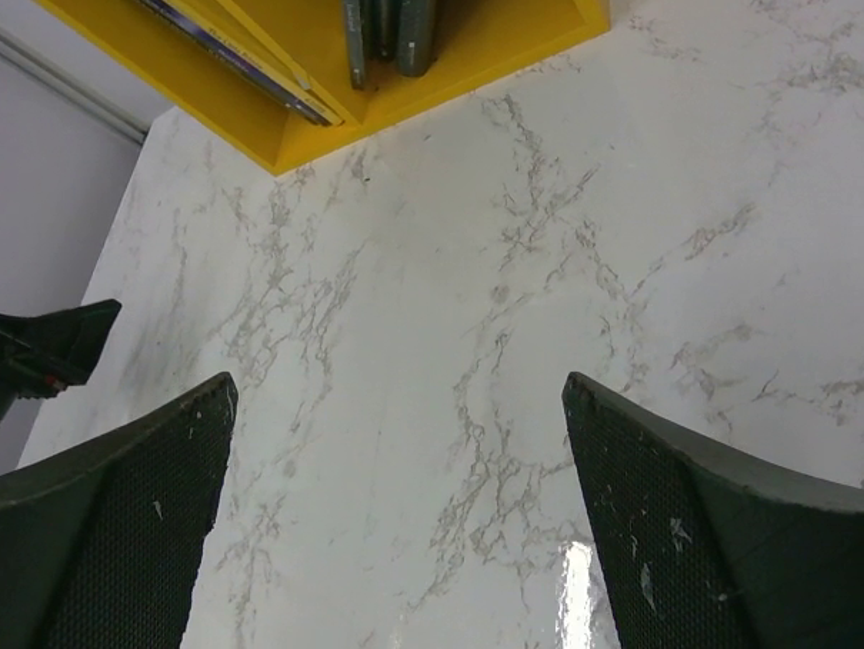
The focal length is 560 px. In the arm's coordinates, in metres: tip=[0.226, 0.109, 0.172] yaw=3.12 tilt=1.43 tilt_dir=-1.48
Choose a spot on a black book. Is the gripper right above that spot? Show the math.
Black book: pixel (417, 42)
Where the gripper would land: (611, 489)
Offset right in the image ~ -0.067 m
Offset up in the image ~ 0.338 m
Image right, in the arm's axes = (cos(yaw), sin(yaw)) = (cos(3.12), sin(3.12)) = (-1.000, 0.022)
Image up, in the arm's axes = (-sin(yaw), cos(yaw)) = (-0.022, -1.000)
Move = offset right * image right + offset up * image up = -0.067 * (-1.000, 0.022) + 0.338 * (-0.022, -1.000) = (0.060, -0.339) m
Target = tip + move = (0.226, 0.109) + (0.060, -0.339) = (0.286, -0.230) m
Distance to move = sqrt(0.060**2 + (-0.339)**2) = 0.344 m
Lined up (within 0.02 m)? 0.344 >= 0.02, so no
